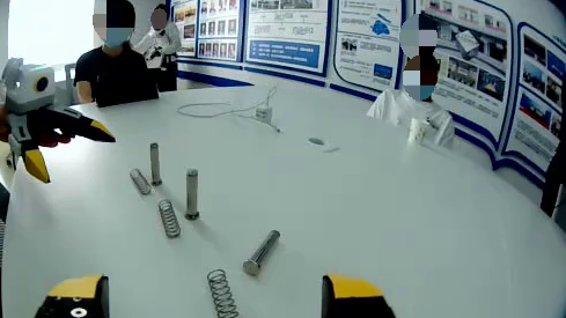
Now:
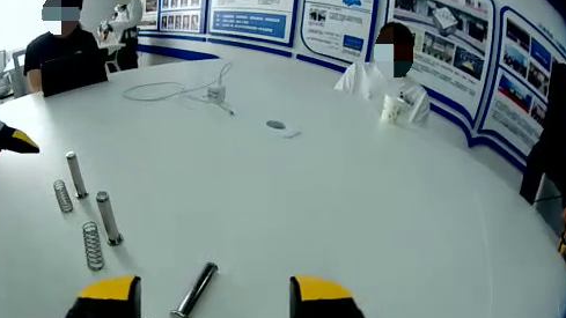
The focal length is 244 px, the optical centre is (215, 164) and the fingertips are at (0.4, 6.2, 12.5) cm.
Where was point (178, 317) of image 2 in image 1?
[251, 266]
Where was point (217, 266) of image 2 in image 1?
[279, 234]
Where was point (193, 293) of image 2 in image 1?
[263, 249]
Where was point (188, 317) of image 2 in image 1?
[259, 266]
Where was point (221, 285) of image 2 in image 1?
[282, 247]
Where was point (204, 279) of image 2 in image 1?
[271, 240]
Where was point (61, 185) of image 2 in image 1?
[138, 173]
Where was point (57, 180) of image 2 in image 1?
[133, 169]
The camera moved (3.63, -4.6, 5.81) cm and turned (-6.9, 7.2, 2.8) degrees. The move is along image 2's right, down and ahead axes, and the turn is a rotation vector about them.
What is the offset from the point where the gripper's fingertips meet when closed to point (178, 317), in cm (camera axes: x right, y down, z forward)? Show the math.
Match in image 1: (251, 266)
Lens distortion: too large to triangulate
Depth by eye ≈ 15.0 cm
Right of the camera ≈ -2.7 cm
Down from the camera ≈ 11.0 cm
Offset = (right, down, depth) − fingertips = (-2.7, 11.0, 15.0) − (0.4, 6.2, 12.5) = (-3.1, 4.8, 2.5) cm
Between the fingers? no
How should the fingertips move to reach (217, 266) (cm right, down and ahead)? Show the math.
Match in image 1: (279, 234)
Lens distortion: small
Corrected for the turn = (279, 234) rotated by (6.9, -7.2, -2.8) degrees = (248, 199)
Parallax in y = 199 − 266 = -67 px
Pixels from centre = 199 − 164 = 35 px
Depth = (focal length × move down − pixels from centre × move ahead) ÷ parallax = (244 × (-4.6) − 35 × 5.81) ÷ (-67) = (-1122.4 − 203.35) ÷ (-67) = -1325.75 ÷ (-67) = 19.8 cm
Right of the camera ≈ 0.1 cm
Down from the camera ≈ 8.8 cm
Offset = (right, down, depth) − fingertips = (0.1, 8.8, 19.8) − (0.4, 6.2, 12.5) = (-0.3, 2.6, 7.3) cm
Between the fingers? no
